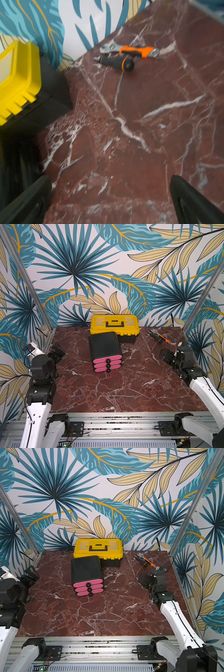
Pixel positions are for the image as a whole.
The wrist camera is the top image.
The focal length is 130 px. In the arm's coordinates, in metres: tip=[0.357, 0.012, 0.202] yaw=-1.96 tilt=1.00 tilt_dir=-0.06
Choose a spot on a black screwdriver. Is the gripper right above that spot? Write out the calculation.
Black screwdriver: at (116, 62)
Where the gripper would land: (152, 179)
Error right in the image ≈ -0.056 m
Error up in the image ≈ 0.273 m
Image right, in the arm's axes = (cos(yaw), sin(yaw)) = (cos(-1.96), sin(-1.96)) = (-0.379, -0.925)
Image up, in the arm's axes = (-sin(yaw), cos(yaw)) = (0.925, -0.379)
Move = error right × image right + error up × image up = -0.056 × (-0.379, -0.925) + 0.273 × (0.925, -0.379) = (0.274, -0.052) m
Goal = tip + move = (0.357, 0.012) + (0.274, -0.052) = (0.631, -0.040) m
Length of the move = √(0.274² + (-0.052)²) = 0.279 m
Lined up (within 0.02 m)? 0.279 ≥ 0.02, so no
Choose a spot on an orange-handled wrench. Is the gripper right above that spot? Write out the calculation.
Orange-handled wrench: at (129, 50)
Where the gripper would land: (152, 179)
Error right in the image ≈ -0.019 m
Error up in the image ≈ 0.313 m
Image right, in the arm's axes = (cos(yaw), sin(yaw)) = (cos(-1.96), sin(-1.96)) = (-0.379, -0.925)
Image up, in the arm's axes = (-sin(yaw), cos(yaw)) = (0.925, -0.379)
Move = error right × image right + error up × image up = -0.019 × (-0.379, -0.925) + 0.313 × (0.925, -0.379) = (0.297, -0.101) m
Goal = tip + move = (0.357, 0.012) + (0.297, -0.101) = (0.654, -0.089) m
Length of the move = √(0.297² + (-0.101)²) = 0.314 m
Lined up (within 0.02 m)? 0.314 ≥ 0.02, so no
